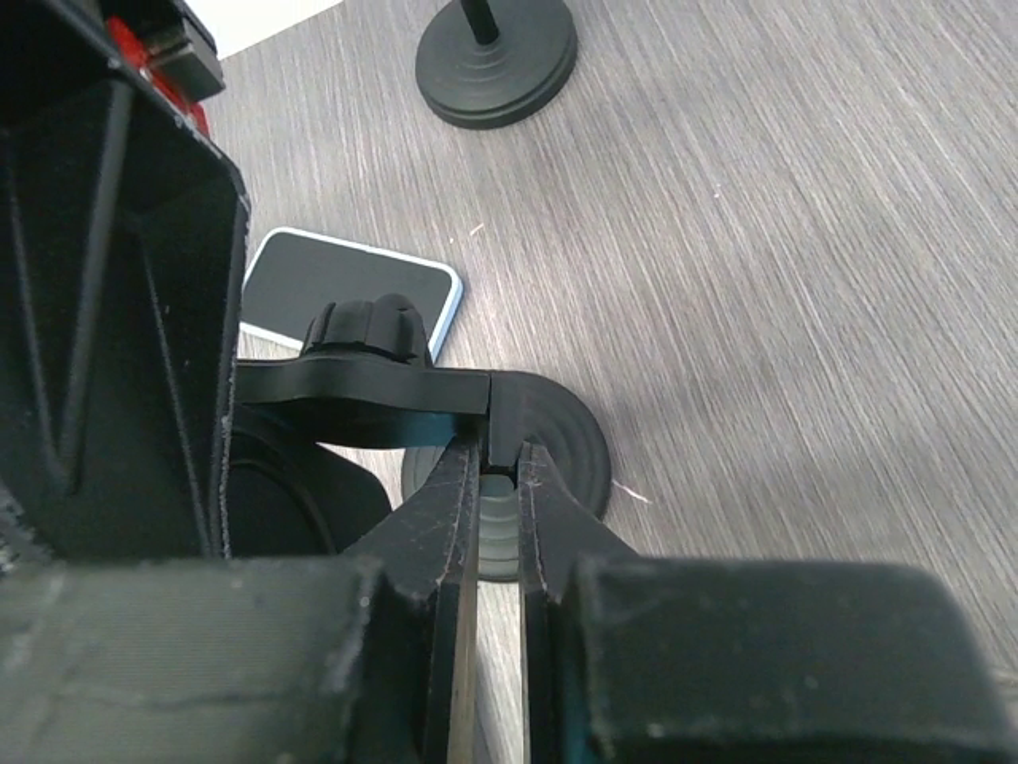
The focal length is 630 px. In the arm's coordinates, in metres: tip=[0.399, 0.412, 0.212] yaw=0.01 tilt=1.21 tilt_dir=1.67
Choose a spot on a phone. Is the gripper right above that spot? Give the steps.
Phone: at (303, 271)
Spot straight below the gripper: (499, 456)
Offset right in the image ~ -0.180 m
Offset up in the image ~ 0.166 m
Image right, in the arm's axes = (cos(yaw), sin(yaw)) = (cos(0.01), sin(0.01)) = (1.000, 0.010)
Image up, in the arm's axes = (-sin(yaw), cos(yaw)) = (-0.010, 1.000)
Move = offset right * image right + offset up * image up = -0.180 * (1.000, 0.010) + 0.166 * (-0.010, 1.000) = (-0.182, 0.164) m
Target = tip + move = (0.399, 0.412) + (-0.182, 0.164) = (0.217, 0.576) m
Length of the move = sqrt((-0.182)**2 + 0.164**2) = 0.245 m
Lined up (within 0.02 m)? 0.245 >= 0.02, so no
